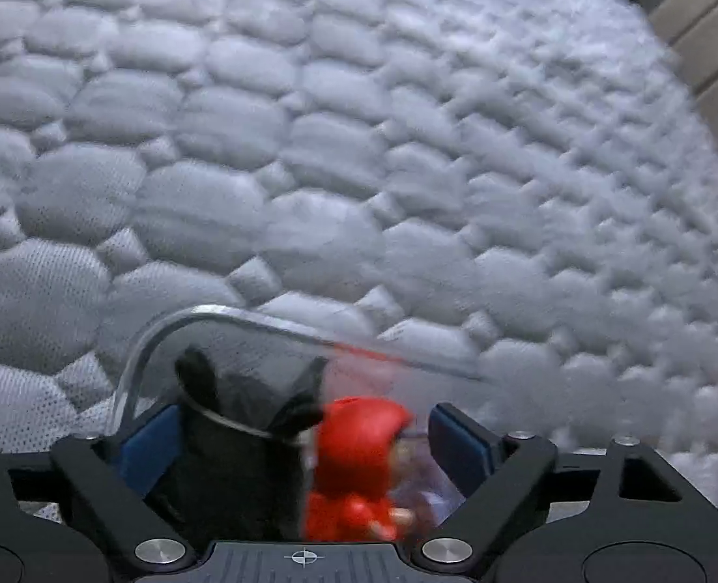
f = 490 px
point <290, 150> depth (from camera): 30 centimeters
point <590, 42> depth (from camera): 63 centimeters
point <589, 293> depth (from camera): 36 centimeters
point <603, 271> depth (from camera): 38 centimeters
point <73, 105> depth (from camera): 25 centimeters
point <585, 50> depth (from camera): 60 centimeters
